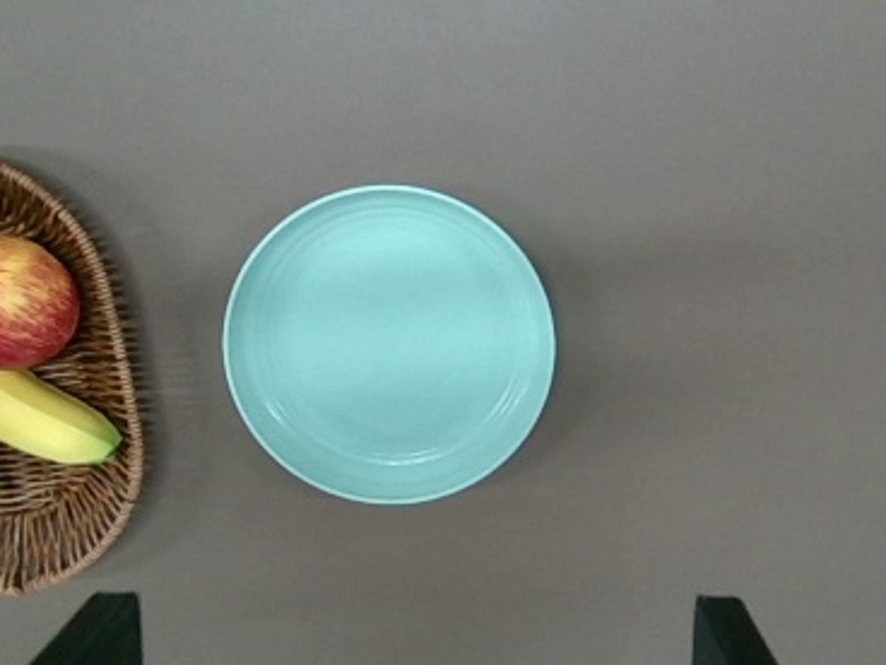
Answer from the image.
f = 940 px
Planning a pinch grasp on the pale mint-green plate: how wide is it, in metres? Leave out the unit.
0.197
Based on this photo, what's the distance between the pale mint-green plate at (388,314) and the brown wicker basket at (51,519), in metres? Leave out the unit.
0.254
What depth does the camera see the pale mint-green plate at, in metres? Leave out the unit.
0.575
